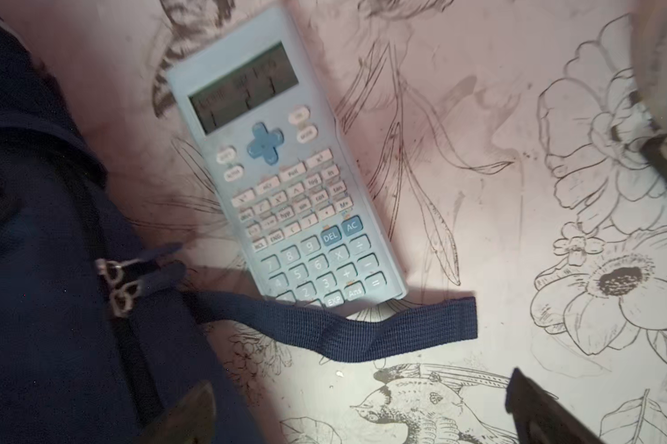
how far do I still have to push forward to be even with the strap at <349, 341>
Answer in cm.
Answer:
6.0 cm
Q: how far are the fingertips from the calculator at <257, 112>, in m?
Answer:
0.143 m
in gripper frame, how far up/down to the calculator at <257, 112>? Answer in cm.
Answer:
Up 6.4 cm
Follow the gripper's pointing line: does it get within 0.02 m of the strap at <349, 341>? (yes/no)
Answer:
No
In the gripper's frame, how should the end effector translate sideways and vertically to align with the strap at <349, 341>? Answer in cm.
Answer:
Left 0.5 cm; down 4.1 cm
